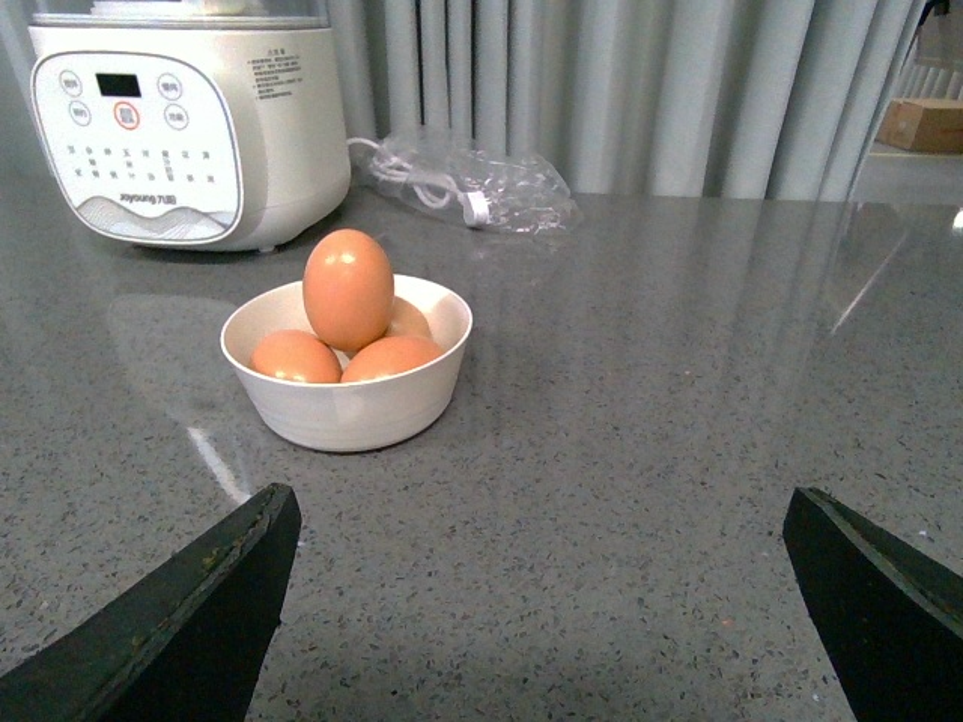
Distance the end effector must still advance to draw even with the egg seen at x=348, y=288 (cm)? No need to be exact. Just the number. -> 18
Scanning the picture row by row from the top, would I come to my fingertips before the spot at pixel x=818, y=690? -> yes
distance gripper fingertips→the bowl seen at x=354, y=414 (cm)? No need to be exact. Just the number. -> 17
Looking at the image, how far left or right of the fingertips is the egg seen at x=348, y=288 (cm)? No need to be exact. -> left by 7
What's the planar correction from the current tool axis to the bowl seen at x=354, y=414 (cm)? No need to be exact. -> left by 6; down by 7
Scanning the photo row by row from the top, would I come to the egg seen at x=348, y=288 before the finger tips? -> yes
